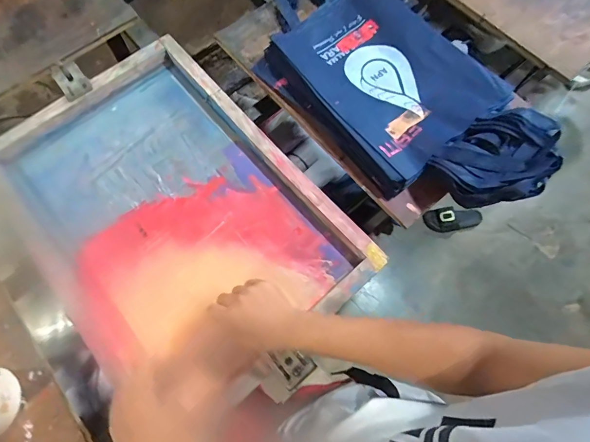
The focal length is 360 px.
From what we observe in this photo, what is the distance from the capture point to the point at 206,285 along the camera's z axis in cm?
61.9

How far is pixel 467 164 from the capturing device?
24.01 inches

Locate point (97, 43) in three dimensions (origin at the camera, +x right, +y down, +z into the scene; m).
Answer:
(-0.462, -0.417, 0.808)

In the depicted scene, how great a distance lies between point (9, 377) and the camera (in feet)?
1.87

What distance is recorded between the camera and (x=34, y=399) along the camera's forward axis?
57.3cm

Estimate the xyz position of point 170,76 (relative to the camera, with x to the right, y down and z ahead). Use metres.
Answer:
(-0.272, -0.316, 0.759)

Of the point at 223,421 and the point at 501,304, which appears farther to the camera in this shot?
the point at 501,304

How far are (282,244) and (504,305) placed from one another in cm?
135.7

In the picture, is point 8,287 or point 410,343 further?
point 8,287

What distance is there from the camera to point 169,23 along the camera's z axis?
6.020 feet

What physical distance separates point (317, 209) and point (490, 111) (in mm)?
369

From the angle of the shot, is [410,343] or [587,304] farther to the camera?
[587,304]

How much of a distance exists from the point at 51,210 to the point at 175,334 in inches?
13.48

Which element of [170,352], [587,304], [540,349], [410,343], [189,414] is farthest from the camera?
[587,304]

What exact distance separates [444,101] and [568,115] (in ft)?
5.57

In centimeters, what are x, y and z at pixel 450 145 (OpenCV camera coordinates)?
(27.1, -13.4, 63.7)

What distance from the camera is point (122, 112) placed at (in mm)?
726

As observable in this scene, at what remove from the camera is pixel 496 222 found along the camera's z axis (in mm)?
1605

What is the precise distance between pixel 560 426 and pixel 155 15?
7.138 ft

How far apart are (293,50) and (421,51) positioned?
0.27 metres

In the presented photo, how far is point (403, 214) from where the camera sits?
0.67 meters

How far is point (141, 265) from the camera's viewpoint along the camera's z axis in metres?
0.63

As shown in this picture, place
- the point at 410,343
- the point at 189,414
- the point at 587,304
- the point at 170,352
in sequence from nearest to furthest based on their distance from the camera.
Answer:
the point at 410,343
the point at 189,414
the point at 170,352
the point at 587,304
